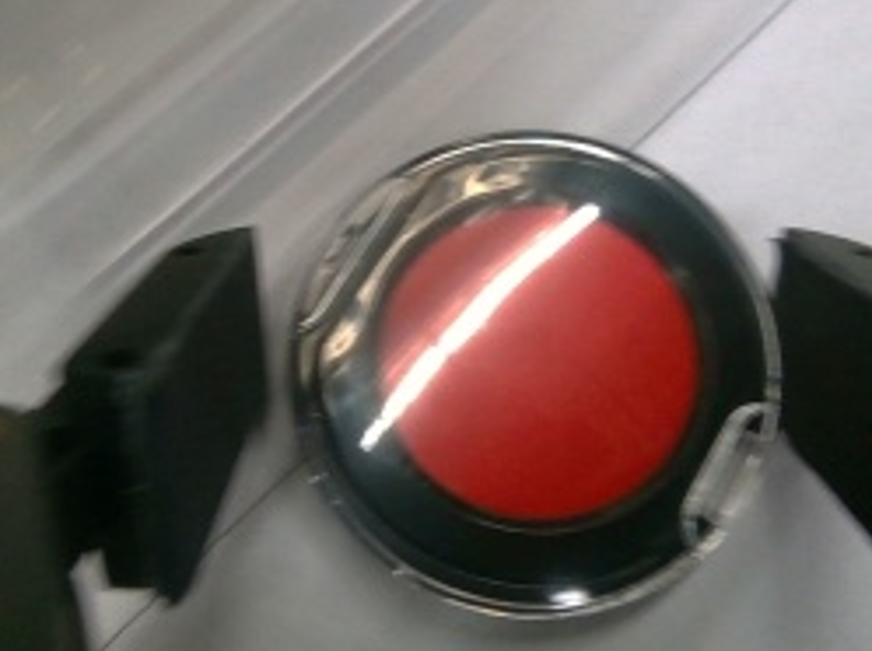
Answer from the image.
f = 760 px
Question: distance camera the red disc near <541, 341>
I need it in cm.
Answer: 9.7

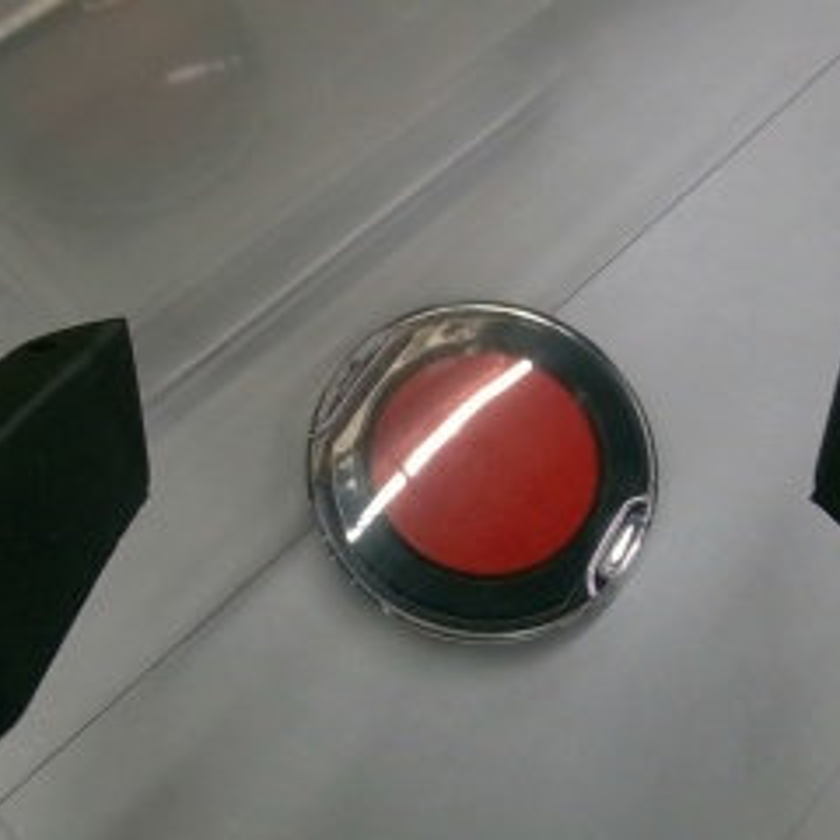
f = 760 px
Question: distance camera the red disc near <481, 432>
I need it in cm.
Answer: 13.5

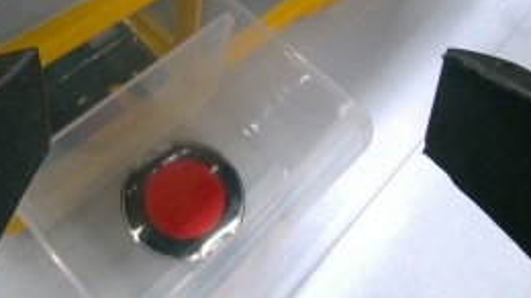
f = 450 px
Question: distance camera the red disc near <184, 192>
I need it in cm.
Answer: 22.1

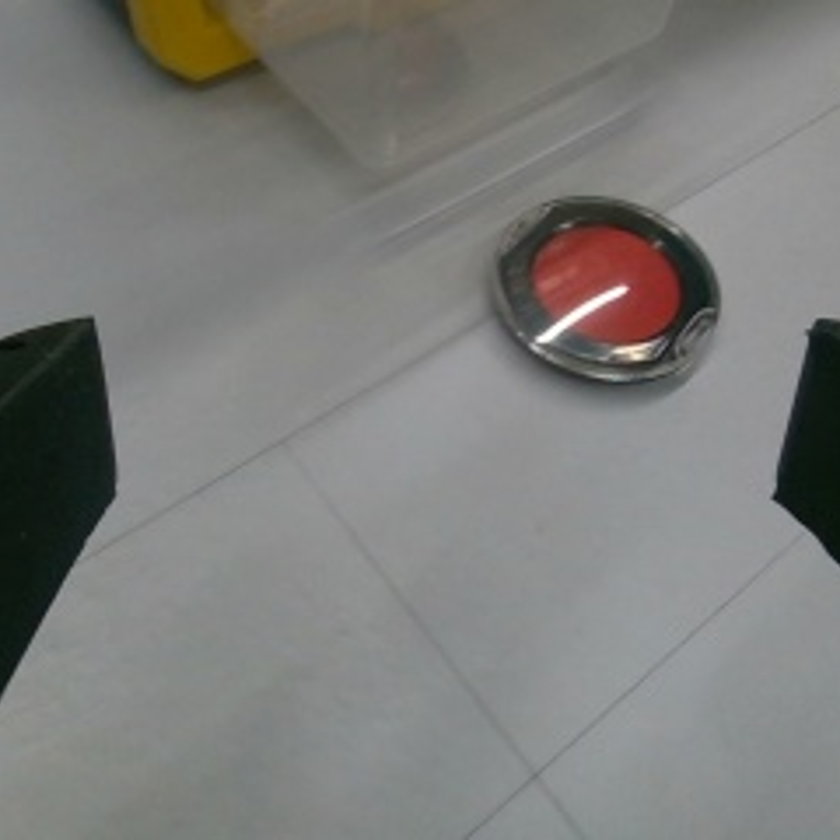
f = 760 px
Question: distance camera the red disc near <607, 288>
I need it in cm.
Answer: 20.5

